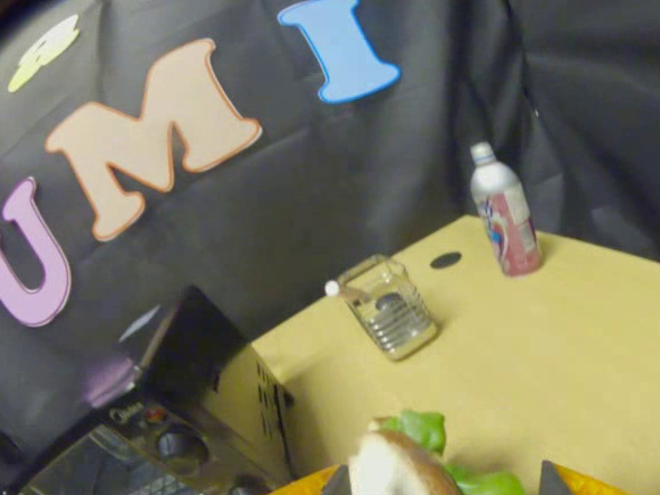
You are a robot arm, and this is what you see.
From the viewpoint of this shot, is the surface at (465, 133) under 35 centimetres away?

Nope.

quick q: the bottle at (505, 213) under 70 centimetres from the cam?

Yep.

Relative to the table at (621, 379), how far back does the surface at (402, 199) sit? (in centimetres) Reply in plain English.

The gap is 53.6 centimetres.

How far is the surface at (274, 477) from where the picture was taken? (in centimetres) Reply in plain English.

I'd estimate 24.0 centimetres.

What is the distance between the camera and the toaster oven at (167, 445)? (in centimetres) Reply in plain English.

The depth is 19.5 centimetres.

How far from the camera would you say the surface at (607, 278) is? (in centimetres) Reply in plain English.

Somewhere near 36.0 centimetres.

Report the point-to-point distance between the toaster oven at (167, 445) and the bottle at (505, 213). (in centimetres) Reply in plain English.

I get 43.8 centimetres.

